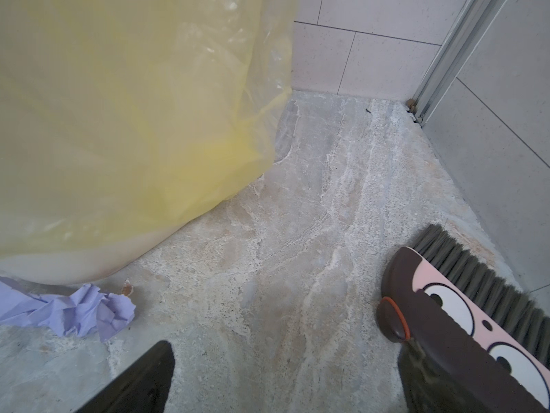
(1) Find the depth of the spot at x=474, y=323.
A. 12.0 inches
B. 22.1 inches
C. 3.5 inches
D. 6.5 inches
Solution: D
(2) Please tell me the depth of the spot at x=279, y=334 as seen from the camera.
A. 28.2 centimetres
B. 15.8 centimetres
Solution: B
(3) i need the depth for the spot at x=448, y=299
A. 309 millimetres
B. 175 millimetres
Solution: B
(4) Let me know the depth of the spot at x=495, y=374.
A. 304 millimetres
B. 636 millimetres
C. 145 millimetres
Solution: C
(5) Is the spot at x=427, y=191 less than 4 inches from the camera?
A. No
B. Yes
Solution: A
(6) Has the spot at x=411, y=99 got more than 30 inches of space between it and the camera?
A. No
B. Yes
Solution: A
